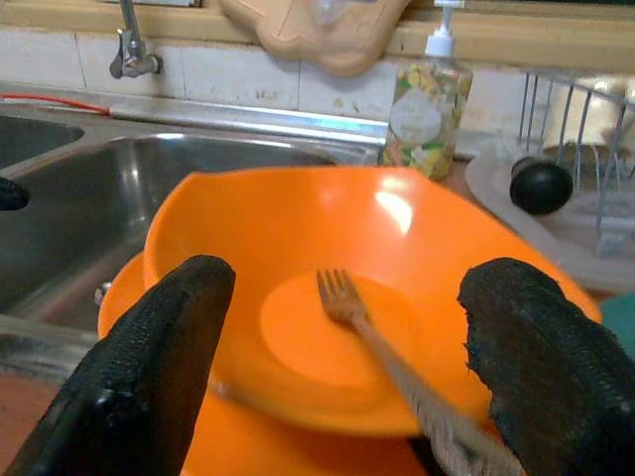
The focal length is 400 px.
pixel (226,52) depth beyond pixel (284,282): 343 millimeters
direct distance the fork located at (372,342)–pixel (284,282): 79 millimeters
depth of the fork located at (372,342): 189 millimeters
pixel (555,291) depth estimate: 80 millimeters
